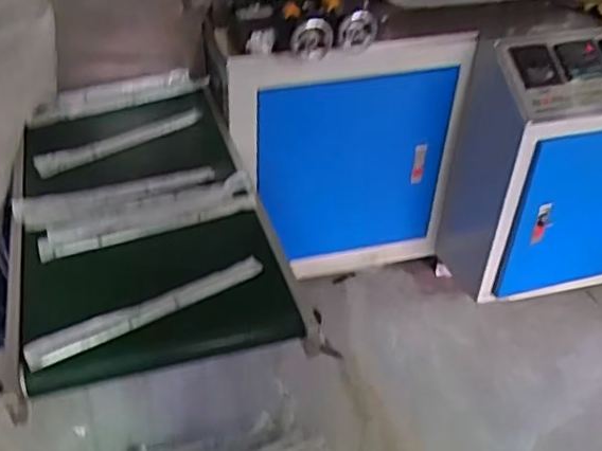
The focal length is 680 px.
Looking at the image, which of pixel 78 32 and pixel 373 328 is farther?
pixel 373 328

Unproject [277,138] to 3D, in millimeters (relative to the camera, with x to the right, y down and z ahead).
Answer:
(-42, -152, 1174)

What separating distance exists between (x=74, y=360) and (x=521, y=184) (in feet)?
2.49

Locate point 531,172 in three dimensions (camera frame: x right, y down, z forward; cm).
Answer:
(37.2, -8.7, 111.9)

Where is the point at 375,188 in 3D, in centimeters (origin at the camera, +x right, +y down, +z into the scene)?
(14.1, -6.9, 129.1)

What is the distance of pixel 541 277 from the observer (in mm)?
1274

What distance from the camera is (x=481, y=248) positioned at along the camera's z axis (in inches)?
56.93

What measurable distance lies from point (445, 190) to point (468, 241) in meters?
0.16

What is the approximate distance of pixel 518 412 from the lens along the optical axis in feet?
4.14

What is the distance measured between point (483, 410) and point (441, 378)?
0.10m

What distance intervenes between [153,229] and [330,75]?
393 millimetres

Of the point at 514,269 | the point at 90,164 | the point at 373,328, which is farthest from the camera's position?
the point at 373,328

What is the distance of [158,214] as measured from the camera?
0.92 meters

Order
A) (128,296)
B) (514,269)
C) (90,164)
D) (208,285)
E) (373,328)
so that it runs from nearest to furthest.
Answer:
(208,285)
(128,296)
(90,164)
(514,269)
(373,328)

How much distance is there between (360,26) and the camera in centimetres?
103.0

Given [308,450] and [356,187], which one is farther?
[356,187]

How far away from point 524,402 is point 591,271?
0.28 meters

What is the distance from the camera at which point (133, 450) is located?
965 mm

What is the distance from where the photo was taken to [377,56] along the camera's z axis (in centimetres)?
108.9

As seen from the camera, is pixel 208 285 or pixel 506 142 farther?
pixel 506 142

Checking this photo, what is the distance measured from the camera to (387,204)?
131.3cm

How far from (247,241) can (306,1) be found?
1.380ft

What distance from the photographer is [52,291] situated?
2.808 feet
